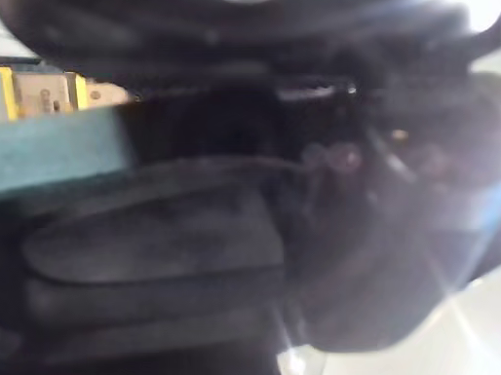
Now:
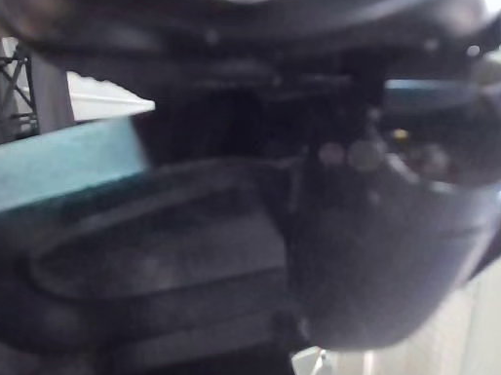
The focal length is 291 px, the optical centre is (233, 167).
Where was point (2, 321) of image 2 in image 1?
on the gripper
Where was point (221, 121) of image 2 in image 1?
moved
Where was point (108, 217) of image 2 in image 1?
moved
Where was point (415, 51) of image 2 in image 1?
on the gripper
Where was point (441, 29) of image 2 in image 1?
on the gripper
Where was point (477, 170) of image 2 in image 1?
on the gripper
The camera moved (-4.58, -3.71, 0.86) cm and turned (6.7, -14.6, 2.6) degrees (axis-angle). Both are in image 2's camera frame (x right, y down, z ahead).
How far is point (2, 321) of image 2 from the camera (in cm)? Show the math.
Match in image 1: it moves with the camera, so can't triangulate
Estimated depth ≈ 8.4 cm
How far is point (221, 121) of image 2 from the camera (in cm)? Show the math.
Match in image 1: it moved, so can't triangulate
Estimated depth ≈ 6.9 cm
